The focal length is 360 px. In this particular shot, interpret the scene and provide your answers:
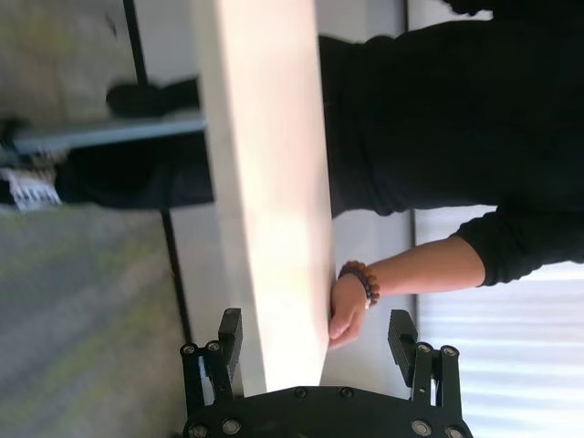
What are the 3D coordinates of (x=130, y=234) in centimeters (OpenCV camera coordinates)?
(-58.8, 4.7, 130.9)

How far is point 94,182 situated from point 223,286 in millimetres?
818

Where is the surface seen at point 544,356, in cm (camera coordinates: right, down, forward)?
(90.6, 48.5, 127.9)

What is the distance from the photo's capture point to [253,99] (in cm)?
23.0

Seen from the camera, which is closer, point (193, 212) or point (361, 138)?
point (361, 138)

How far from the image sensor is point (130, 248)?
4.278 feet

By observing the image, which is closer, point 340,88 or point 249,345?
point 249,345

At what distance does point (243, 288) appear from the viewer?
21.0cm

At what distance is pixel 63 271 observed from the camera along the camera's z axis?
3.320 ft

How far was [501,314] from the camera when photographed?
1282 mm

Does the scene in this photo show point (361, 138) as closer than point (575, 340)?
Yes

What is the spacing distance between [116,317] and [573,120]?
4.285 feet

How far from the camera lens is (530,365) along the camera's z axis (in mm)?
1296

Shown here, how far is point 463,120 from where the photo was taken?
58.9 centimetres

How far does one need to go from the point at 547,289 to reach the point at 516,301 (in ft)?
0.343

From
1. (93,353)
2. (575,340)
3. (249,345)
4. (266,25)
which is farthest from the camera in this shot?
(575,340)

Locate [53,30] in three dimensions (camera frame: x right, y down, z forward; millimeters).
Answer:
(-684, -546, 1020)

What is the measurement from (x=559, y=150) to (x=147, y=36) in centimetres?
140.9

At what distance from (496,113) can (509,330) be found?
1.027 m

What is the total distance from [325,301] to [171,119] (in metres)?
0.288

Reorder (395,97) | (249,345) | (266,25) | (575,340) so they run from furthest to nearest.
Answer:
1. (575,340)
2. (395,97)
3. (266,25)
4. (249,345)

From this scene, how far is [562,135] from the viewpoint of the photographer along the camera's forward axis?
21.18 inches

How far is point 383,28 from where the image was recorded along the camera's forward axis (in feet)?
3.818
